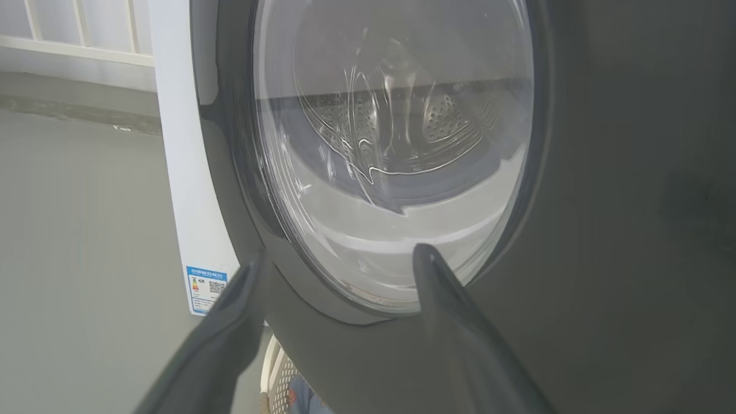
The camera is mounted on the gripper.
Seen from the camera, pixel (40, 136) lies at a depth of 111.7 cm.
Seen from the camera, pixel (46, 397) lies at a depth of 47.7 cm.
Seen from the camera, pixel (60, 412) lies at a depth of 46.5 cm.
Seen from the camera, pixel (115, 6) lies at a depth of 117.9 cm.
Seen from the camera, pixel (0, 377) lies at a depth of 48.5 cm.
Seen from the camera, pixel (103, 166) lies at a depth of 102.3 cm.
